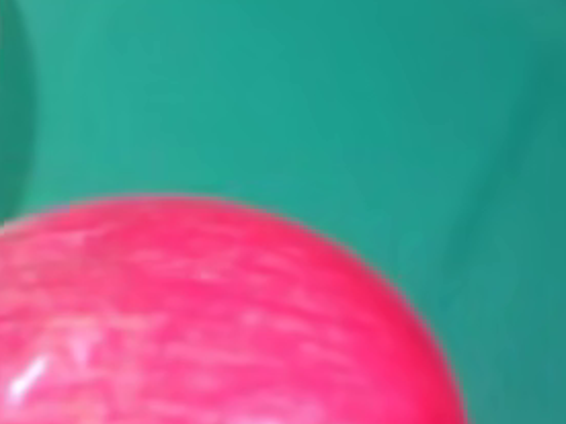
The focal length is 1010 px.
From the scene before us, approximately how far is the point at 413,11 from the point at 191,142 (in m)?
0.093

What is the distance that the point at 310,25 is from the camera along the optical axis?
0.345 meters

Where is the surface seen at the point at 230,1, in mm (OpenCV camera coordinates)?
(-18, -71, 341)

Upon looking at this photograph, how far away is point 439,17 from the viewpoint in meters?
0.357

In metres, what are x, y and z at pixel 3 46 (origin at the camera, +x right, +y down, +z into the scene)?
(-0.089, -0.053, 0.315)

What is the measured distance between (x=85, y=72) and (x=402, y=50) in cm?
10.7

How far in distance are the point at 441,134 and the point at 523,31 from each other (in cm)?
5.2

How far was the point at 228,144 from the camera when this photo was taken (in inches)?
12.63

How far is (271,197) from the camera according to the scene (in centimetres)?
31.8

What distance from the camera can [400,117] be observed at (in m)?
0.339

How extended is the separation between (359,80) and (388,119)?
0.053 feet

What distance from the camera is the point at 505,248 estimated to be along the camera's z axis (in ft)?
1.082

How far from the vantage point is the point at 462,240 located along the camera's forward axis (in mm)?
328

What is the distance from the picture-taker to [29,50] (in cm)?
31.8

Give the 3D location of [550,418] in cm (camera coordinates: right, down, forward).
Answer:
(7.7, 6.1, 31.2)

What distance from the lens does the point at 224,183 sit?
1.035 feet
